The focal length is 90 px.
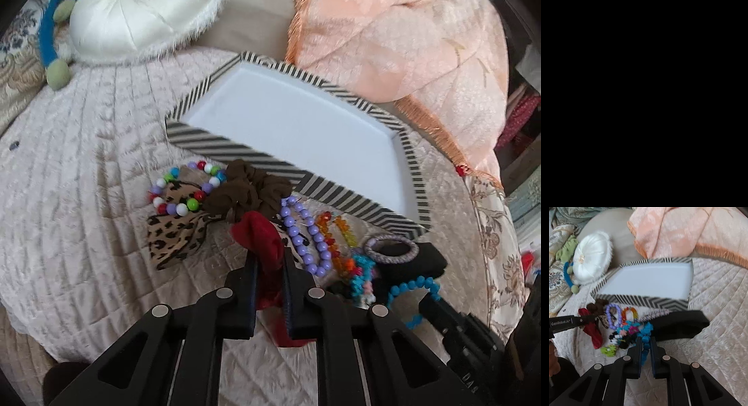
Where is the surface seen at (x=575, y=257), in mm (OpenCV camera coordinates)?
(-533, -384, 475)

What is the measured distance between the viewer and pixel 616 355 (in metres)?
0.152

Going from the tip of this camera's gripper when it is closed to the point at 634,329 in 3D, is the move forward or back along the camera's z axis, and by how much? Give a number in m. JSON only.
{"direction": "forward", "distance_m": 0.047}

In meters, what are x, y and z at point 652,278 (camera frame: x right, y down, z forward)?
(0.014, -0.091, 0.305)

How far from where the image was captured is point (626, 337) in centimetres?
15.6

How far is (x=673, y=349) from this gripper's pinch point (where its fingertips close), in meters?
0.052

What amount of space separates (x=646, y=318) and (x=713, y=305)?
0.506ft

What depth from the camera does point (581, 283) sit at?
542 millimetres

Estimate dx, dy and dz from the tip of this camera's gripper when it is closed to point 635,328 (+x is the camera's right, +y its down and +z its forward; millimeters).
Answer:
(-19, -7, 49)

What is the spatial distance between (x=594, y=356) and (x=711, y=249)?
571 millimetres

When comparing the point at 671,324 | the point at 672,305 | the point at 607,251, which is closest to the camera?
the point at 671,324

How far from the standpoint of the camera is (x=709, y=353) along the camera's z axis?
0.375 feet

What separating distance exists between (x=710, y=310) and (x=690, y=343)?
8.8cm

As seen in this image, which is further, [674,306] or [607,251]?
[607,251]

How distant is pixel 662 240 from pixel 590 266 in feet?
1.384

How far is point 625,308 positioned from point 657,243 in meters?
0.384

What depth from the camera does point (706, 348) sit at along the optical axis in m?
0.123

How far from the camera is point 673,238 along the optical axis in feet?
1.155

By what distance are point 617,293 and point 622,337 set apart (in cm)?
18.8

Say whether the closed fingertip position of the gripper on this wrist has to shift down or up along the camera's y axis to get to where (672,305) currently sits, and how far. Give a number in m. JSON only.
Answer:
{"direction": "up", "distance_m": 0.052}

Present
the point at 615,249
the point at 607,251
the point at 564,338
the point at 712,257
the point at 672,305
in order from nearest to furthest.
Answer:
the point at 672,305
the point at 564,338
the point at 712,257
the point at 607,251
the point at 615,249

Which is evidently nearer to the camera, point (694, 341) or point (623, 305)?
point (694, 341)

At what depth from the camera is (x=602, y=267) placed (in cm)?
46.5

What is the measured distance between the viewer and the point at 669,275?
0.968 ft

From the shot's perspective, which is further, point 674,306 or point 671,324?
point 674,306

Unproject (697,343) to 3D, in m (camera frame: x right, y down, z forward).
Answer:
(0.082, 0.059, 0.133)

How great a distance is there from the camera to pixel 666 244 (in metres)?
0.390
